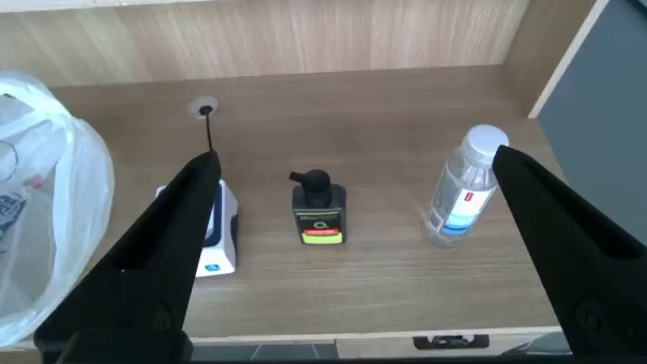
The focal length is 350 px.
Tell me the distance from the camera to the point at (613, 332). 2.7 inches
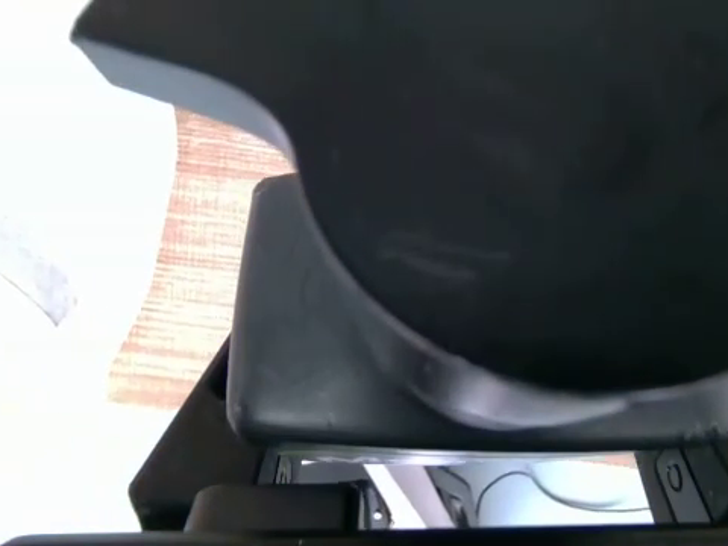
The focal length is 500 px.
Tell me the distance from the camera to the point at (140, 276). 11.0 inches
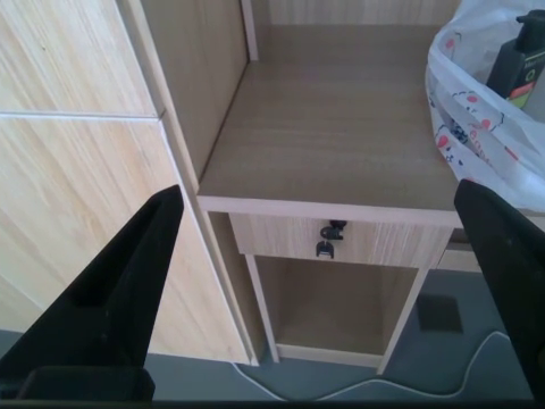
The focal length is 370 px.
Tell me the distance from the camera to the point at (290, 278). 38.3 inches
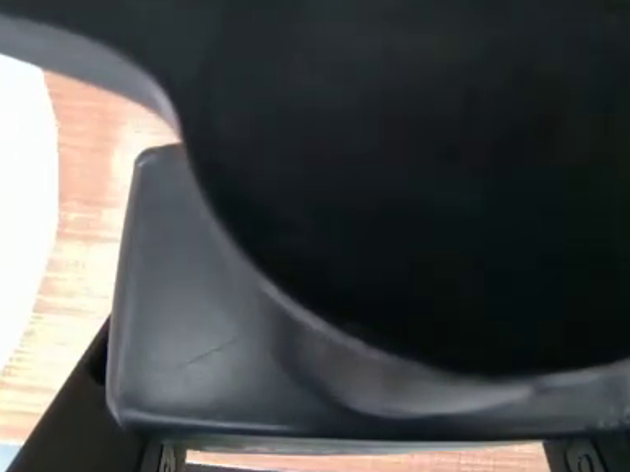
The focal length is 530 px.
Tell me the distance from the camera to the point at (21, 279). 13.7 inches
